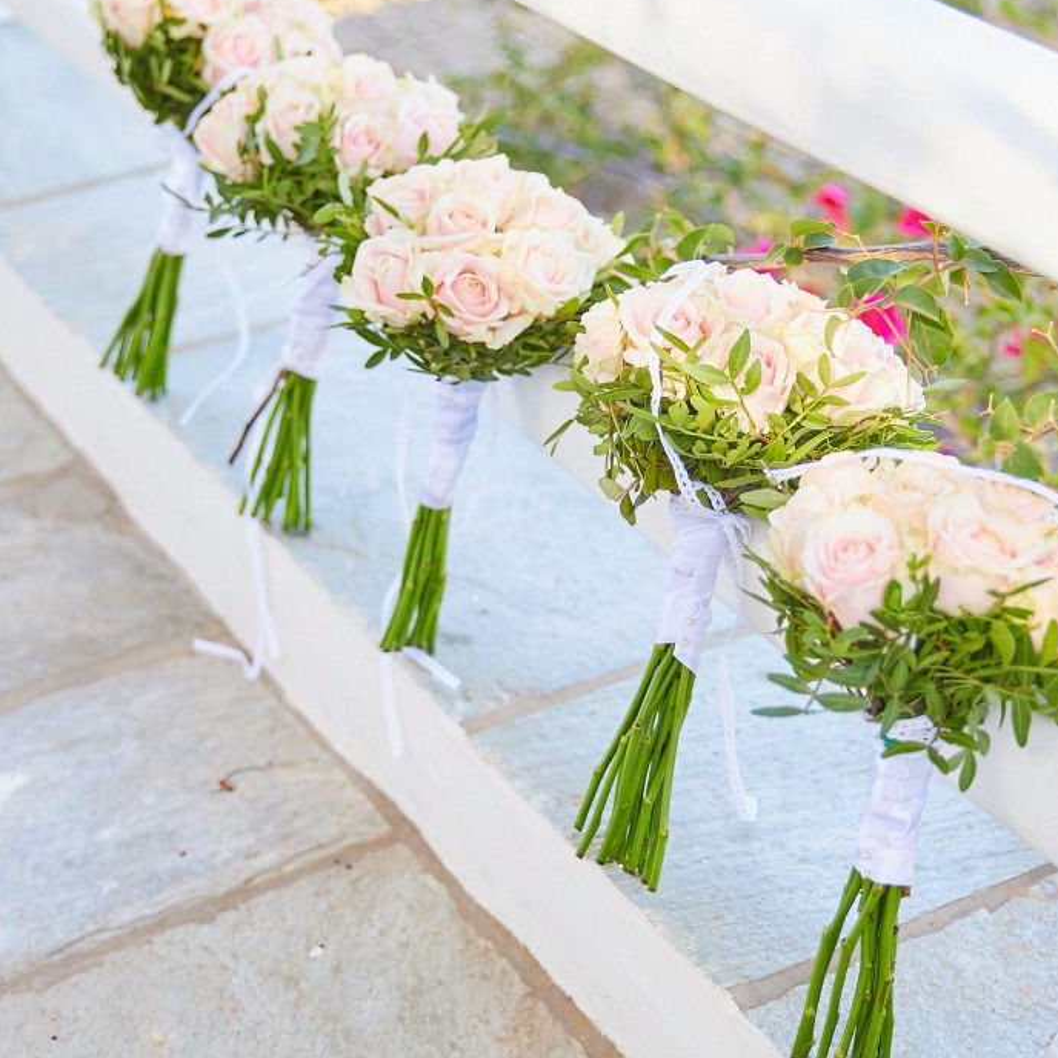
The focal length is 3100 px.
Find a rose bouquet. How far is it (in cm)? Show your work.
Location: (711, 454)
Edge pixels: (608, 860), (761, 274)
Size in the image = √((761 − 608)² + (860 − 274)²) = 606 px
True size ≈ 31.0 cm
Depth = focal length × true size / size in the image = 3100 × 31.0 / 606 = 158.6 cm
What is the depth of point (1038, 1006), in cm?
164.2
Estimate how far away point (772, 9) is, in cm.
153.6
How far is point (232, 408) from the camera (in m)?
2.192
